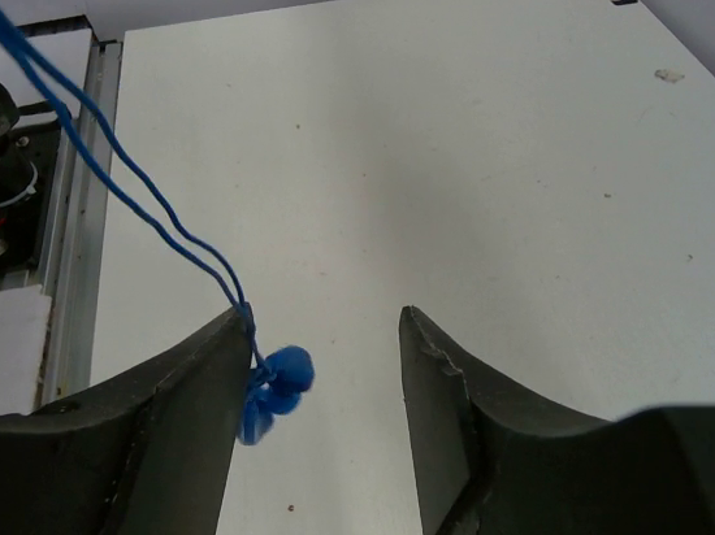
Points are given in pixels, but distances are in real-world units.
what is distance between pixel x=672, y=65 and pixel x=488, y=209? About 13.1 inches
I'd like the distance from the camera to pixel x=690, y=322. About 16.7 inches
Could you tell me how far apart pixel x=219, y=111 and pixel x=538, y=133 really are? About 14.2 inches
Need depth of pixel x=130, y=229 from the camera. About 19.4 inches
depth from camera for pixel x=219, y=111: About 23.1 inches
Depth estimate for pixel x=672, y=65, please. About 24.0 inches
